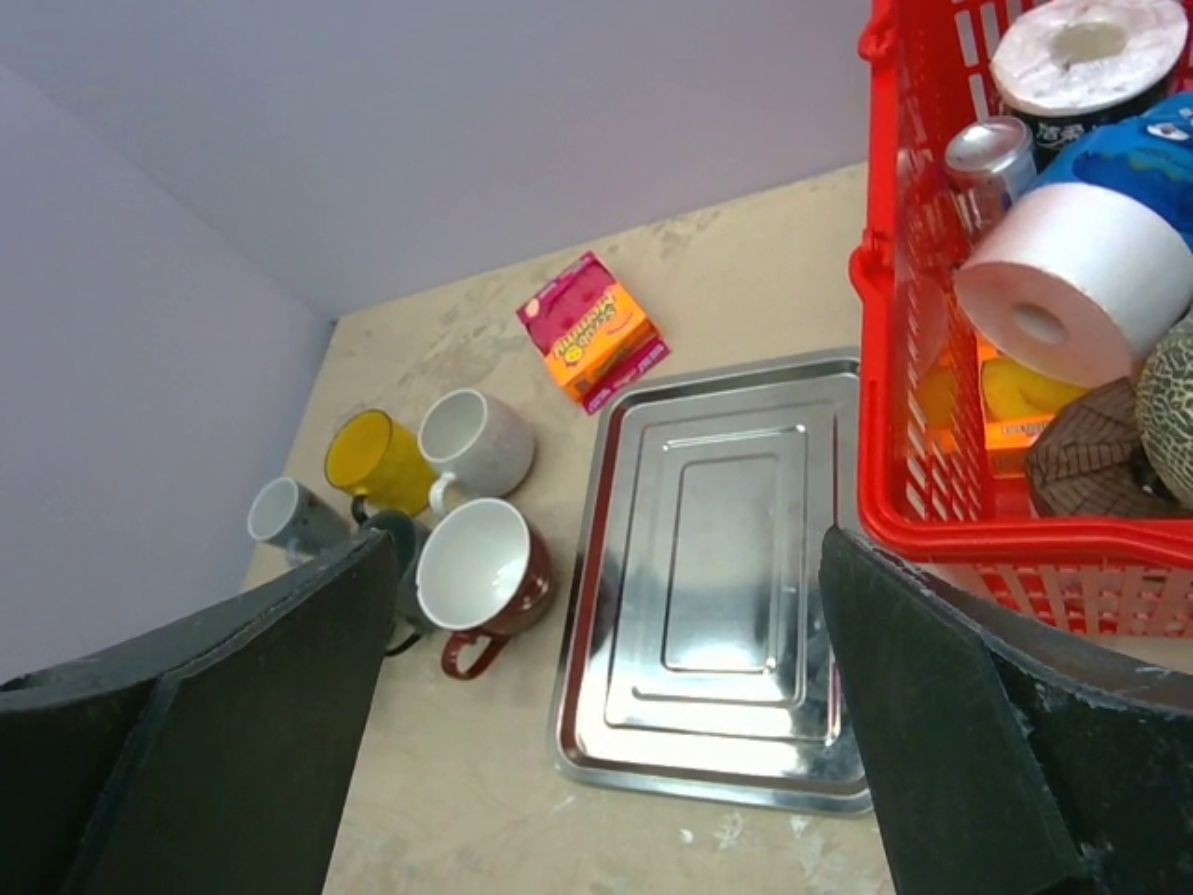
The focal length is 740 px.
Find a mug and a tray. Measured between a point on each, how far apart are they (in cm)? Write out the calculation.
Mug: pixel (481, 578), depth ≈ 64.5 cm
Tray: pixel (698, 688), depth ≈ 53.5 cm
Offset across the image ≈ 18.8 cm
Depth offset = 64.5 - 53.5 = 11.0 cm
Total distance = √(offset across the image² + depth offset²) = √(18.8² + 11.0²) = 21.8 cm
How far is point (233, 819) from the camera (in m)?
0.087
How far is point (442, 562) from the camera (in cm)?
62.4
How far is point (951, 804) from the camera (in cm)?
9.2
